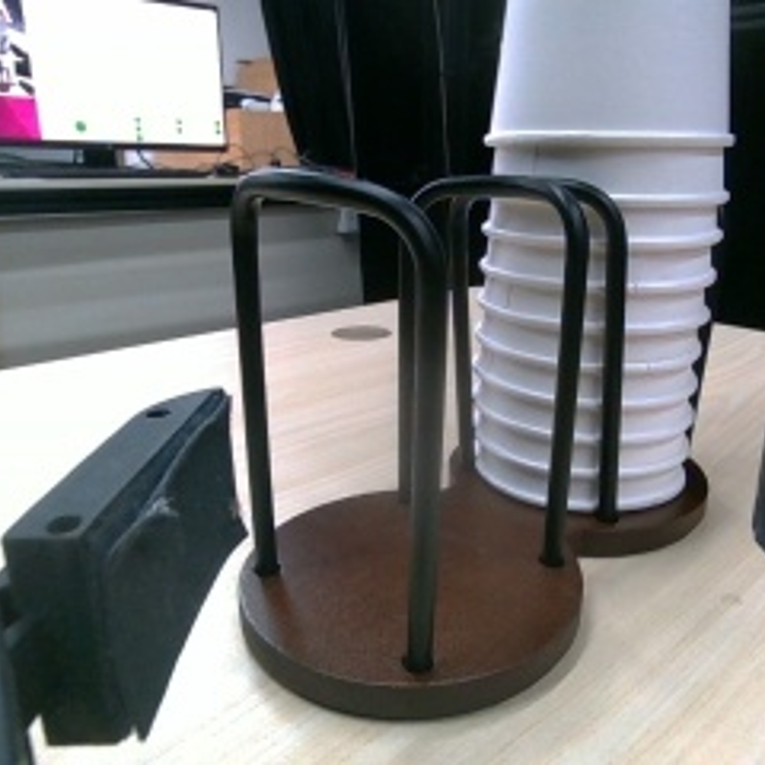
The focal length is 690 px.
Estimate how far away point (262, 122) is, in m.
1.66
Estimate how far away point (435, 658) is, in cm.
18.1
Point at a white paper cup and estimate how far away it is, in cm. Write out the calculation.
Location: (616, 65)
Edges: (502, 65), (728, 65)
Apparent size = 728 - 502 = 226 px
Real size ≈ 7.4 cm
Distance = focal length × real size / apparent size = 690 × 7.4 / 226 = 22.6 cm
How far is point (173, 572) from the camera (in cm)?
7.5
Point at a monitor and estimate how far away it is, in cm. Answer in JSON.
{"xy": [90, 74], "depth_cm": 128.2}
